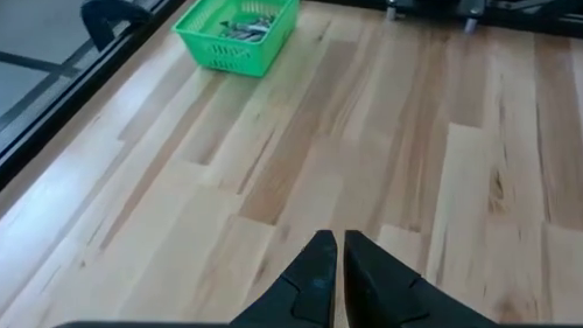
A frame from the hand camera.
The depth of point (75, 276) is 13 in.
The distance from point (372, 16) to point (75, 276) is 19 in.
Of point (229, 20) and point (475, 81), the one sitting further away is point (229, 20).
